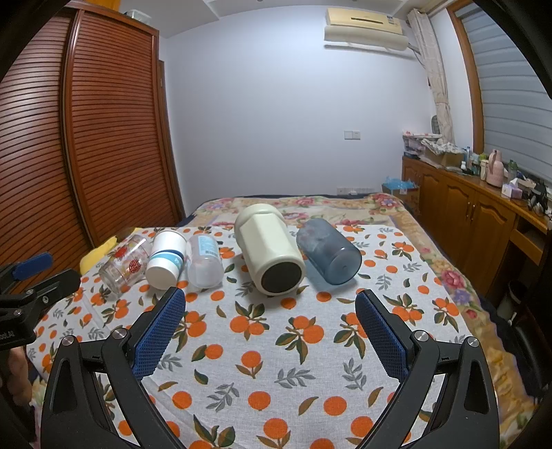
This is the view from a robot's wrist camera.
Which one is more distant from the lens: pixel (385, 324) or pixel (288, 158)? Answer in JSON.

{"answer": "pixel (288, 158)"}

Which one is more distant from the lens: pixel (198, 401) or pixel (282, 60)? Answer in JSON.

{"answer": "pixel (282, 60)"}

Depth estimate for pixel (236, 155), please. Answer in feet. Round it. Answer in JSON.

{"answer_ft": 7}

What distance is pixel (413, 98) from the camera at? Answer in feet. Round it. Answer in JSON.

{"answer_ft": 5}

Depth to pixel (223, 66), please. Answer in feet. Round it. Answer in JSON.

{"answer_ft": 6}

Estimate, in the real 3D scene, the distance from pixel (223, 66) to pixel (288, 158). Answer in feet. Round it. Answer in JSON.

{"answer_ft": 4}

